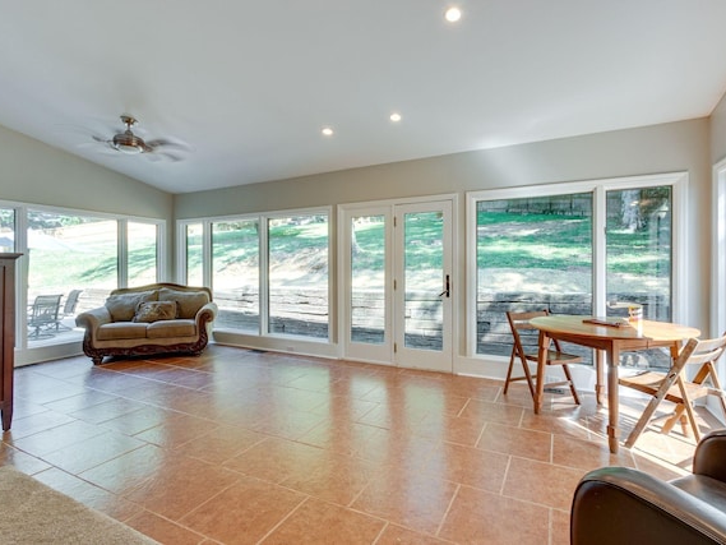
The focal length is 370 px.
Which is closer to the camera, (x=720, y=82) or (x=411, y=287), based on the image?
(x=720, y=82)

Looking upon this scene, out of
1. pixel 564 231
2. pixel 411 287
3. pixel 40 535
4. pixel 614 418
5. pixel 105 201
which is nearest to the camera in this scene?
pixel 40 535

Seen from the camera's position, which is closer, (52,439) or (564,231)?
(52,439)

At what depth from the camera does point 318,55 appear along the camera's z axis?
2.88m

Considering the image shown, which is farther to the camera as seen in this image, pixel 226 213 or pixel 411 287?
pixel 226 213

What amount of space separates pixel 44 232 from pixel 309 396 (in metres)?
4.46

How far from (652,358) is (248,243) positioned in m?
5.39

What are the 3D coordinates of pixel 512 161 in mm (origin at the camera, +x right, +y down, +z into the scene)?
(1612, -1196, 3988)

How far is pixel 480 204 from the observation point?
4251 millimetres

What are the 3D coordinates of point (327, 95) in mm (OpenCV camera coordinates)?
(-320, -1608, 3390)

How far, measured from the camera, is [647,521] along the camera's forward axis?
934mm

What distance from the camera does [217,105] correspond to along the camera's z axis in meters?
3.73

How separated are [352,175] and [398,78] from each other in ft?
6.50

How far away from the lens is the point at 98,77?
11.3 feet

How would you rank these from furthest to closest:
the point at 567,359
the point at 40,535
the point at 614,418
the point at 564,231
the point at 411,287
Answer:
the point at 411,287 > the point at 564,231 > the point at 567,359 > the point at 614,418 > the point at 40,535

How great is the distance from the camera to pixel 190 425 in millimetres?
2938

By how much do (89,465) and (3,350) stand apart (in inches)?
49.0

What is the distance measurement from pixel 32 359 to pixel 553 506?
20.0 feet

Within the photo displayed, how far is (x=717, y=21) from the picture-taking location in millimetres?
2280

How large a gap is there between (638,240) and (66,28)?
5194 mm

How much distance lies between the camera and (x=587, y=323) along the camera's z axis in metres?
2.98

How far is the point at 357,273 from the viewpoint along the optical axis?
4.99m

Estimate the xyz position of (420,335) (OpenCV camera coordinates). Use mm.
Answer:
(711, 768, 4573)
